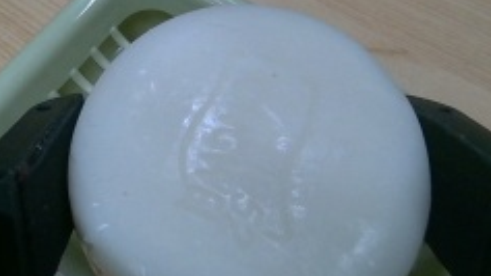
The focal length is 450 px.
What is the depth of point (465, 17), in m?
0.159
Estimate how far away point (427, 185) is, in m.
0.077
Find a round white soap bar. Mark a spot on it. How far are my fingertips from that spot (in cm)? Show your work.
Where the fingertips would meet: pixel (235, 134), depth ~ 11.2 cm
Round white soap bar: pixel (251, 173), depth ~ 7.2 cm
Forward = object depth - fingertip depth = 7.2 - 11.2 = -4.0 cm
Right of the fingertips ~ -0.1 cm
Down from the fingertips ~ 0.4 cm
Distance = sqrt(forward**2 + right**2 + down**2) = sqrt((-4.0)**2 + (-0.1)**2 + 0.4**2) = 4.0 cm
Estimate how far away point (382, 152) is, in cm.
7.4
